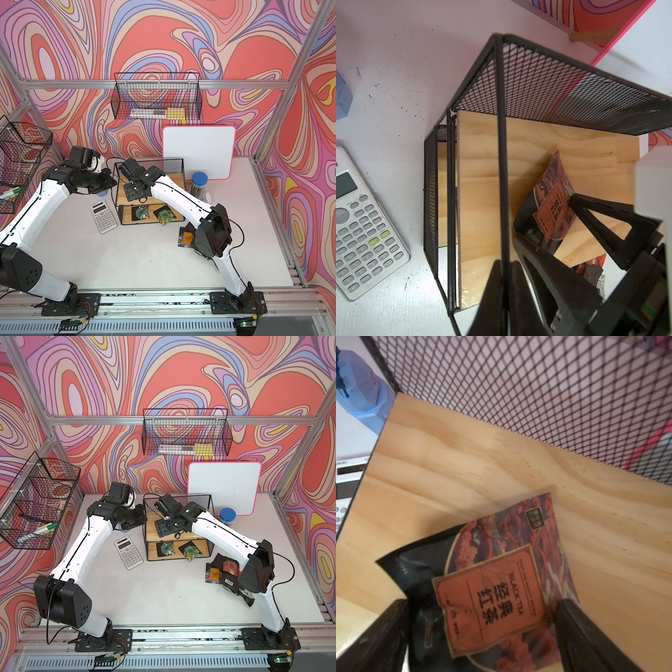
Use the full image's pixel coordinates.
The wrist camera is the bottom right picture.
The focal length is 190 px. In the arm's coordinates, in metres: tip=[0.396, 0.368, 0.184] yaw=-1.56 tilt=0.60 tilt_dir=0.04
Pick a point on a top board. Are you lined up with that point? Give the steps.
Top board: at (488, 452)
Spot straight below the gripper: (490, 606)
Offset right in the image ≈ -0.002 m
Offset up in the image ≈ 0.081 m
Image right, in the arm's axes = (cos(yaw), sin(yaw)) = (cos(-1.56), sin(-1.56)) = (0.011, -1.000)
Image up, in the arm's axes = (-sin(yaw), cos(yaw)) = (1.000, 0.011)
Move = offset right × image right + offset up × image up = -0.002 × (0.011, -1.000) + 0.081 × (1.000, 0.011) = (0.081, 0.003) m
Target = tip + move = (0.396, 0.368) + (0.081, 0.003) = (0.477, 0.371) m
Distance to move = √(0.081² + 0.003²) = 0.081 m
Lined up (within 0.02 m)? 0.081 ≥ 0.02, so no
